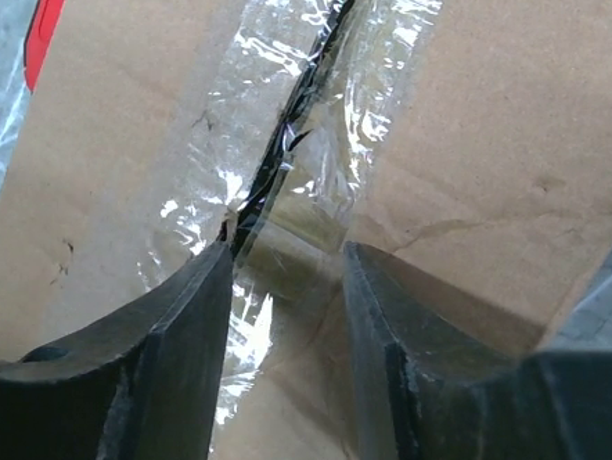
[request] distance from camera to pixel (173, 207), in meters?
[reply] 0.150 meters
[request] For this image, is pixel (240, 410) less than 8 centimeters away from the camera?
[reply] no
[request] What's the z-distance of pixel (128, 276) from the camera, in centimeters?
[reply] 15.9 centimeters
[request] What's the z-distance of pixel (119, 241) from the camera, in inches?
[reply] 6.2 inches
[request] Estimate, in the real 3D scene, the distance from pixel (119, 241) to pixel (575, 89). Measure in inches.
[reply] 4.9 inches
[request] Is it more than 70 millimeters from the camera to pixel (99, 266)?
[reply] yes
